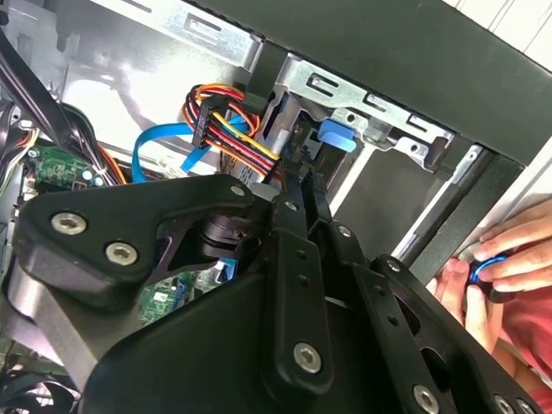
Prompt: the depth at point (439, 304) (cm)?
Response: 11.0 cm

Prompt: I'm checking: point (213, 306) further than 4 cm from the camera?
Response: yes

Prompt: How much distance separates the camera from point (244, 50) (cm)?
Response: 12.2 cm

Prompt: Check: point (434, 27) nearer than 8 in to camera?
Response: yes

